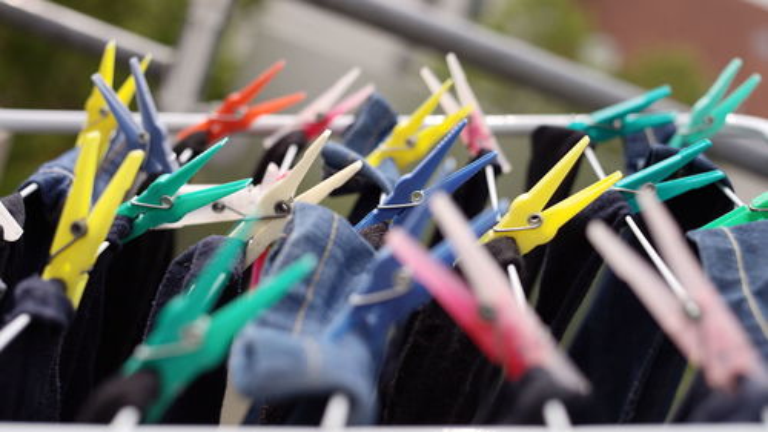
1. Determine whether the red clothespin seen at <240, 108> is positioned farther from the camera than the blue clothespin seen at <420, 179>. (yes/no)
Yes
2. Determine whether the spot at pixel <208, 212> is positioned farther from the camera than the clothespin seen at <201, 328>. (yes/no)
Yes
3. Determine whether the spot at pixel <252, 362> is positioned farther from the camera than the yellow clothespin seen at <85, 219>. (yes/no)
No
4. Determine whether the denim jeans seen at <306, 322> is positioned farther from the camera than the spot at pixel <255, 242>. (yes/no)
No
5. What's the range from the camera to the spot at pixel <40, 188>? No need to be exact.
It's 22 in away.
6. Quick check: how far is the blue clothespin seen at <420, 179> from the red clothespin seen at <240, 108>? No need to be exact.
Somewhere around 7 in.
